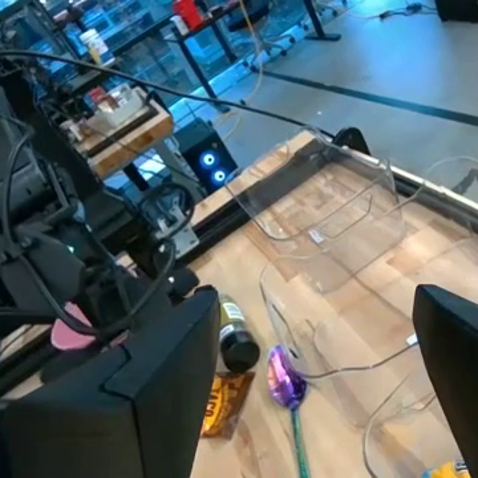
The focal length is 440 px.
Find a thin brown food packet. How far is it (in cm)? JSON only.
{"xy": [230, 385], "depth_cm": 49.9}
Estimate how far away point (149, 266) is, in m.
0.72
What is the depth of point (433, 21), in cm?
353.4
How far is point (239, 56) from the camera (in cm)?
455.4
